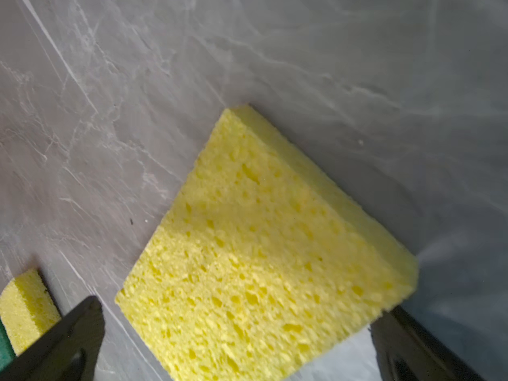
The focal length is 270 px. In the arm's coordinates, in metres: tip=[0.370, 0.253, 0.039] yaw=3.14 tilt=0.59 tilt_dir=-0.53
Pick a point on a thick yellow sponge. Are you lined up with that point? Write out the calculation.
Thick yellow sponge: pixel (267, 270)
Going straight down, the gripper lands at: (250, 295)
Offset right in the image ≈ 0.006 m
Offset up in the image ≈ 0.012 m
Image right, in the arm's axes = (cos(yaw), sin(yaw)) = (cos(3.14), sin(3.14)) = (-1.000, 0.002)
Image up, in the arm's axes = (-sin(yaw), cos(yaw)) = (-0.002, -1.000)
Move = offset right × image right + offset up × image up = 0.006 × (-1.000, 0.002) + 0.012 × (-0.002, -1.000) = (-0.006, -0.012) m
Target = tip + move = (0.370, 0.253) + (-0.006, -0.012) = (0.364, 0.241) m
Distance to move = √((-0.006)² + (-0.012)²) = 0.013 m
Lined up (within 0.02 m)? 0.013 < 0.02, so yes
